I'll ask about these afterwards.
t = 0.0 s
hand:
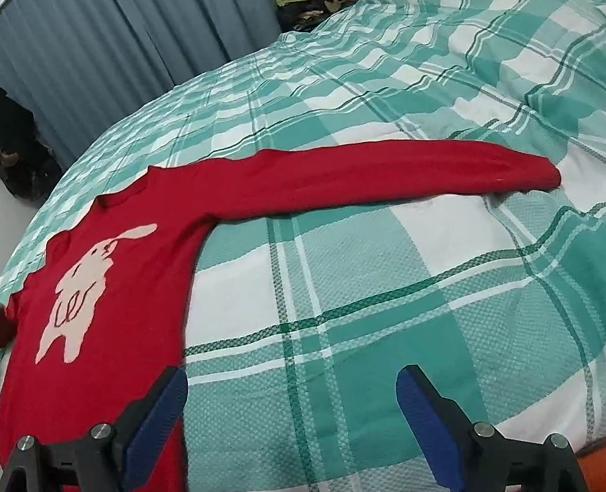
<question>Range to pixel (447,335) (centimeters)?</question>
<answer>15</answer>
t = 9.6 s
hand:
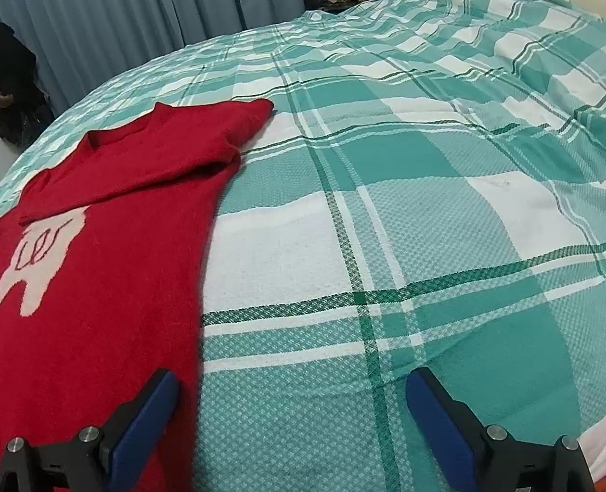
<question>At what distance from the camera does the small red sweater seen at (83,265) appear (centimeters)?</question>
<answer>16</answer>
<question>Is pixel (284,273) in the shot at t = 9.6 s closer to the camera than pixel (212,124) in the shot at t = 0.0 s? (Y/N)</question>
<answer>Y</answer>
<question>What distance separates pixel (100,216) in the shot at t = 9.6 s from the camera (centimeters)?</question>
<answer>20</answer>
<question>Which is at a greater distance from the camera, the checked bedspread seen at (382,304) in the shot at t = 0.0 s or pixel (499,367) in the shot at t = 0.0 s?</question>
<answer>checked bedspread seen at (382,304) in the shot at t = 0.0 s</answer>
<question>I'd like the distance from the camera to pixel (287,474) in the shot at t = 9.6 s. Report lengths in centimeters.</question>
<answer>8</answer>
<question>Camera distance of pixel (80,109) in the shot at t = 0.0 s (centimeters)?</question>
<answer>182</answer>
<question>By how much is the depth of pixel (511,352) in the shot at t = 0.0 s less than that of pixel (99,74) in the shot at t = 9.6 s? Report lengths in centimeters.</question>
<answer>160</answer>
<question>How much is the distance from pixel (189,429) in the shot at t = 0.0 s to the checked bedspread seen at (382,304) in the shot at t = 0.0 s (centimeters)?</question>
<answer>14</answer>
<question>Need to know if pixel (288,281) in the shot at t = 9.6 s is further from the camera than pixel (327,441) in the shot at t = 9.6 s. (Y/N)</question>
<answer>Y</answer>
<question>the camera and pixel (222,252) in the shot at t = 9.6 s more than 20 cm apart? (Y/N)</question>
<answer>N</answer>
